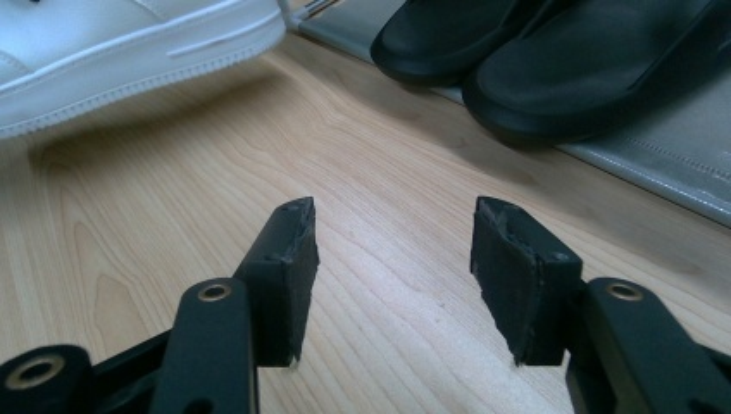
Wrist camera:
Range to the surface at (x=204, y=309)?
6.3 cm
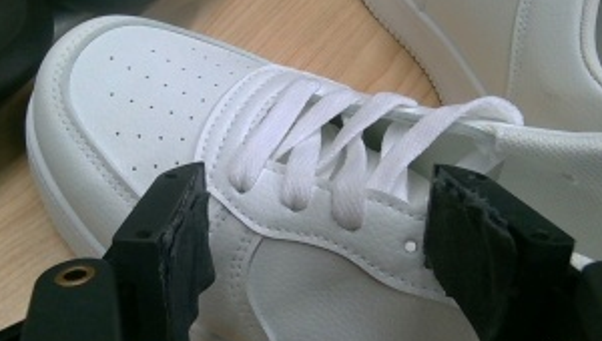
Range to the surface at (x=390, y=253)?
10.0 cm
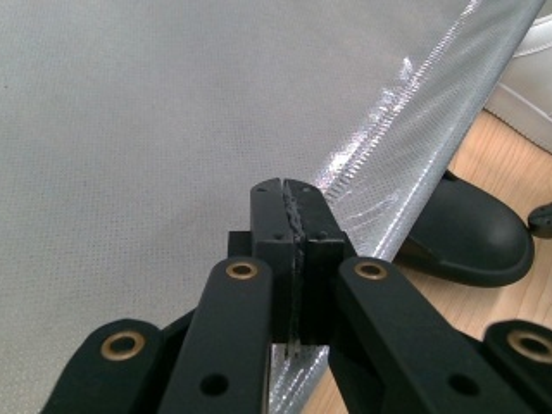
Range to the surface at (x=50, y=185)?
16.1 cm
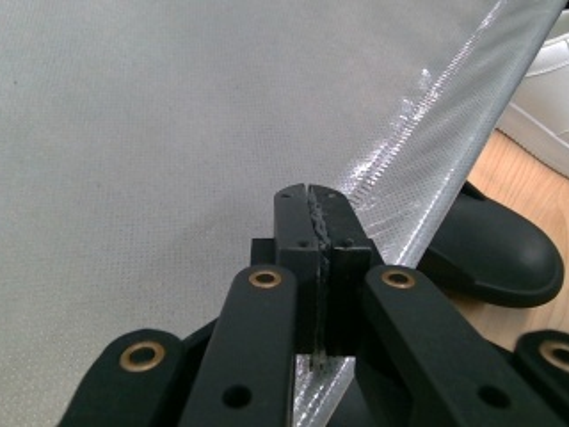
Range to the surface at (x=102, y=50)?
18.4 cm
